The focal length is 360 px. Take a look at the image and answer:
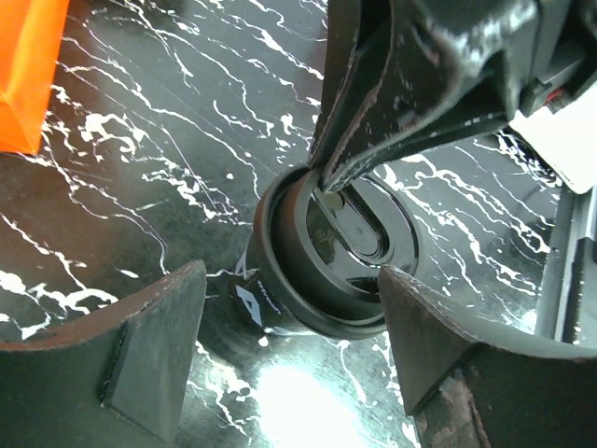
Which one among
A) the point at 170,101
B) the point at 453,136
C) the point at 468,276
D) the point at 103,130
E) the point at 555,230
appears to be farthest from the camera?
the point at 555,230

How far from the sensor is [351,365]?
0.826 feet

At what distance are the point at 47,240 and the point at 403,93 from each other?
223mm

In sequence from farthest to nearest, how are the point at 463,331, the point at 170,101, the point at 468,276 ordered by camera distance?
the point at 468,276 → the point at 170,101 → the point at 463,331

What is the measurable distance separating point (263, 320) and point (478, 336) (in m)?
0.15

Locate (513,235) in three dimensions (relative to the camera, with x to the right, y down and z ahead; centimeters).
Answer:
(21.7, 0.8, 36.6)

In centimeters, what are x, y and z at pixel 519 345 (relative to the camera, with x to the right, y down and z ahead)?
(4.3, 2.3, 7.0)

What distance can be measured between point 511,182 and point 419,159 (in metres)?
0.12

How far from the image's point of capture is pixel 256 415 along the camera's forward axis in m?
0.22

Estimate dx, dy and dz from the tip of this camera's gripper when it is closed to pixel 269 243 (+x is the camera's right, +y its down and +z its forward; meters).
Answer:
(-0.011, -0.013, 0.003)

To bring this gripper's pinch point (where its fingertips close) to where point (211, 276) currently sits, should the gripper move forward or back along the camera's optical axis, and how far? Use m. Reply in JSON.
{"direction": "forward", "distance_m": 0.095}

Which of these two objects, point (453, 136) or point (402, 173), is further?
point (402, 173)

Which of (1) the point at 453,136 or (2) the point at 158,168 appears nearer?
(1) the point at 453,136

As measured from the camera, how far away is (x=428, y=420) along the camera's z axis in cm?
9.7

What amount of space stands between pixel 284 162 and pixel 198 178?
74 mm

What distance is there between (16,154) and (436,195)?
1.110 ft

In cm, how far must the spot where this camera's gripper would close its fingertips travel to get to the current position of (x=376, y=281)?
3.5

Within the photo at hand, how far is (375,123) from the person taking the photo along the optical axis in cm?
11.8

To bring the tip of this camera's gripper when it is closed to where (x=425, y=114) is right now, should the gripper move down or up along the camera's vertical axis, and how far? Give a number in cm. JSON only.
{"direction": "up", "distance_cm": 5.0}

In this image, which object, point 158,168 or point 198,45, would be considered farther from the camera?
point 198,45

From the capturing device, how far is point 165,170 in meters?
0.27

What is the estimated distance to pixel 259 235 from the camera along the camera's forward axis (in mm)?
153

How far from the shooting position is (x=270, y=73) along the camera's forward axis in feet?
1.13

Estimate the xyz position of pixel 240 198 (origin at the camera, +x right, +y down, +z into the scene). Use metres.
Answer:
(-0.045, -0.022, 0.277)

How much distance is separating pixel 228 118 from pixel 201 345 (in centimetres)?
18.4

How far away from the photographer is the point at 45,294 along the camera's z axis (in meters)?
0.21

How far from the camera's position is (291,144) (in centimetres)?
31.7
